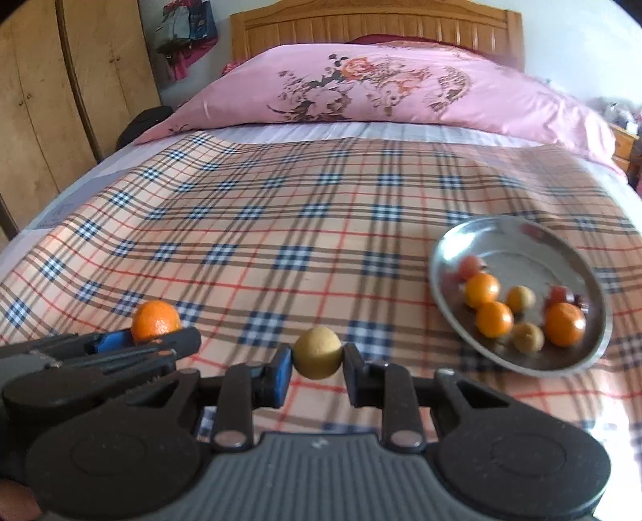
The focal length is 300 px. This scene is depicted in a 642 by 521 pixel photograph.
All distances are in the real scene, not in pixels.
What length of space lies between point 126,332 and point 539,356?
0.333m

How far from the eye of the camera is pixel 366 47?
2.679ft

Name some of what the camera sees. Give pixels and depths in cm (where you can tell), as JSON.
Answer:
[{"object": "plaid bedspread", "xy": [280, 224], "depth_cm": 39.7}, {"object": "pink floral pillow", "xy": [384, 88], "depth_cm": 68.5}, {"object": "wooden headboard", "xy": [377, 24]}]

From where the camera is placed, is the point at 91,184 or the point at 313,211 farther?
the point at 91,184

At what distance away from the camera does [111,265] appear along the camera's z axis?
38.6 centimetres

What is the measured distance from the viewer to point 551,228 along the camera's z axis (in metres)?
0.301

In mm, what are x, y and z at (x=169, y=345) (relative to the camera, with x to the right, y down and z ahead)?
(-85, 36, 153)

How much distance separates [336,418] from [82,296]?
0.394 m

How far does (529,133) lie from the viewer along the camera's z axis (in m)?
0.636

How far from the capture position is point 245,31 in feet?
4.921

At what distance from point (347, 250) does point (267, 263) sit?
93 mm

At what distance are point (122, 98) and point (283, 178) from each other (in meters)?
2.045

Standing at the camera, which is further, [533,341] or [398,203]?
[398,203]

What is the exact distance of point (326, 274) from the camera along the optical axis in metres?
0.317

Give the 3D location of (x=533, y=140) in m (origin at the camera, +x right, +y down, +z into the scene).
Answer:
(0.619, -0.412, 0.636)

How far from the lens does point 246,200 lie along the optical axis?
473 millimetres

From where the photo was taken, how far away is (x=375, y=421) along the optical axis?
0.196 meters

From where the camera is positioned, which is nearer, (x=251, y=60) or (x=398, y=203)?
(x=398, y=203)
